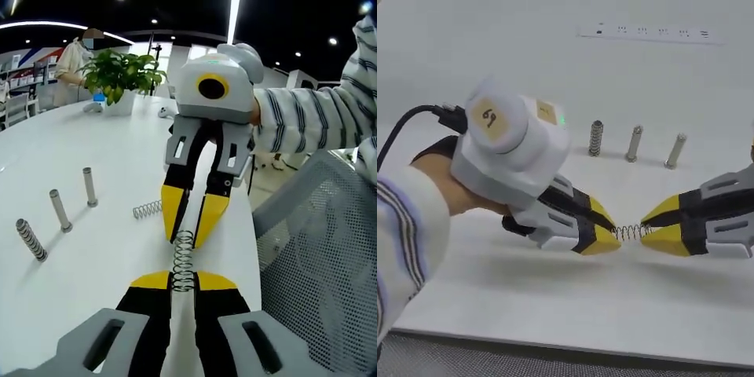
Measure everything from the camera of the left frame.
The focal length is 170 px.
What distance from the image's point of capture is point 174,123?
0.557 feet

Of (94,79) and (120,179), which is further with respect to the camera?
(94,79)

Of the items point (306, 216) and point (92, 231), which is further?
point (306, 216)

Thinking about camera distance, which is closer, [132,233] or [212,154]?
[132,233]

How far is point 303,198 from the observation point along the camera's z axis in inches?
8.26

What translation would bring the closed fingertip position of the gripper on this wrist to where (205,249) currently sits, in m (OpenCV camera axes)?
(0.018, 0.012, 0.081)

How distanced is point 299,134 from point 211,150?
299 mm

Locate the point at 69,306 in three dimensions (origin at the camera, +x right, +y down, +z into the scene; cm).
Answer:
(-11.3, 11.0, 9.7)

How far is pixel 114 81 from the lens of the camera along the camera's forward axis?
52.8cm

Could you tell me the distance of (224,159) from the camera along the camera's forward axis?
0.15 m

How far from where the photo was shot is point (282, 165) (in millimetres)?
3204

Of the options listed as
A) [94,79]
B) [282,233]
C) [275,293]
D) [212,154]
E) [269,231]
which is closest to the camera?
[275,293]

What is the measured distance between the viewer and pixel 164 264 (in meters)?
0.17

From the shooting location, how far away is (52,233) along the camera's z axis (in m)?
0.15

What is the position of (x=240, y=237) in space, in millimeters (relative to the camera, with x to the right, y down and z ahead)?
(75, 69, 222)

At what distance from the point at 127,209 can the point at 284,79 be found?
5.90m

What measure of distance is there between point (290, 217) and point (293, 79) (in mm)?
4752

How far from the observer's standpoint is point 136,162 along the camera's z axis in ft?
1.11

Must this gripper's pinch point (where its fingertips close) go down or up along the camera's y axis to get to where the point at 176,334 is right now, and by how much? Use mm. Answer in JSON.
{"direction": "down", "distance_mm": 66}

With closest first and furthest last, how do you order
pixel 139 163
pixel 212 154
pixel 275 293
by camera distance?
pixel 275 293
pixel 139 163
pixel 212 154

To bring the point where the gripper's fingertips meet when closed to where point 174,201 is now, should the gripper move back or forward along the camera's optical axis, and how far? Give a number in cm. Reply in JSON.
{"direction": "forward", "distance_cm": 2.8}

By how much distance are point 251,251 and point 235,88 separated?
0.644ft

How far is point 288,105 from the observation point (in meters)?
0.19

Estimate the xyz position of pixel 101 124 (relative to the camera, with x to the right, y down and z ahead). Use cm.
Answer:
(-32.7, -24.4, 52.9)

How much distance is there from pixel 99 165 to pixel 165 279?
289mm

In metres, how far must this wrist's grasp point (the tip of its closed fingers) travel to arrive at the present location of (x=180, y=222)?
0.05

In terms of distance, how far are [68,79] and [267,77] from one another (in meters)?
5.27
